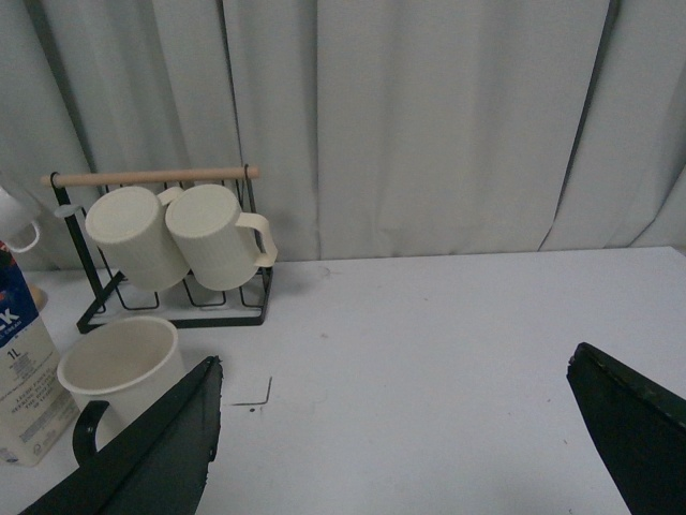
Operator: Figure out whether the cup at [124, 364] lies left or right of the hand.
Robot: left
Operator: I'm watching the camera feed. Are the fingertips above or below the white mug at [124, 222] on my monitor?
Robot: below
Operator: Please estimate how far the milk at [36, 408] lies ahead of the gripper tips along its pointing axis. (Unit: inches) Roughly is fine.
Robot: roughly 7 inches
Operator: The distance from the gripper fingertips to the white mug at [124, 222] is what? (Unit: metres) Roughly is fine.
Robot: roughly 0.40 metres
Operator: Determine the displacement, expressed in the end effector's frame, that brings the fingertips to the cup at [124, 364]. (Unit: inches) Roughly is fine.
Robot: left 9 inches, down 8 inches, forward 9 inches
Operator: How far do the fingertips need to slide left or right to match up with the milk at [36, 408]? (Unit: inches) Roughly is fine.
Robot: left 11 inches
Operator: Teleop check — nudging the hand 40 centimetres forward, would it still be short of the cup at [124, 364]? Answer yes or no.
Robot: no
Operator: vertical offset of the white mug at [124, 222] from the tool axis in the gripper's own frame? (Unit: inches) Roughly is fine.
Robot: down 4 inches
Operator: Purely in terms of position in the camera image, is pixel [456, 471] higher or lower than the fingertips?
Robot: lower
